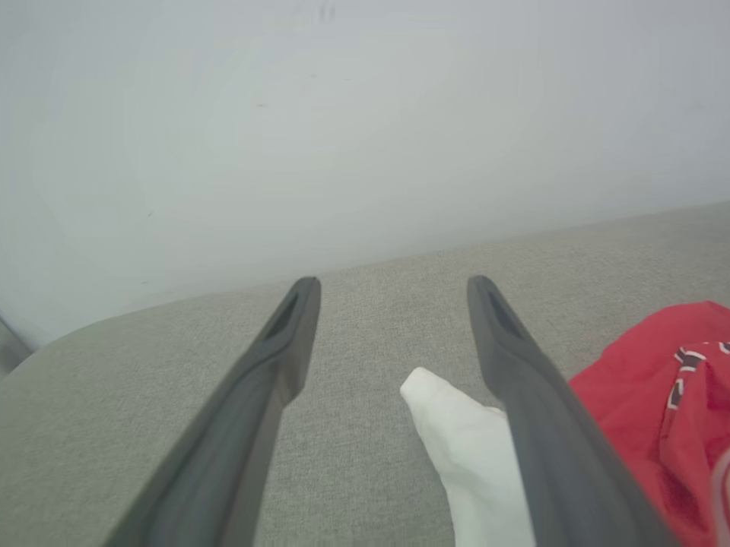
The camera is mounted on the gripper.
- What distance is there between the surface at x=658, y=403 and the surface at x=634, y=250 in millimetres?
= 219
- What distance is there between the surface at x=726, y=317 and the surface at x=423, y=238 in millimetres?
= 431
- What distance is there between the surface at x=531, y=55 and the surface at x=251, y=68 in millimetres?
= 369
- distance from camera to the surface at x=251, y=68 in millimetres?
= 478
